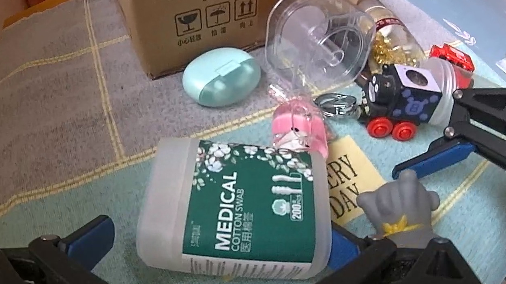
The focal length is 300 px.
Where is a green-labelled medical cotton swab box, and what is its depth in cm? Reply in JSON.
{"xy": [236, 211], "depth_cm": 12.3}
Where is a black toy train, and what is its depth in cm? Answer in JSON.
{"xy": [398, 102], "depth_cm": 16.7}
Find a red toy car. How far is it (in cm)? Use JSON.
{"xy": [452, 57], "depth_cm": 21.5}
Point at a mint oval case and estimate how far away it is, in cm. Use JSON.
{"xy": [221, 75], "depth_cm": 20.7}
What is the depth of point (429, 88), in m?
0.157
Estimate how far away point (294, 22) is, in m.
0.188
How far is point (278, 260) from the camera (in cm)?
11.5
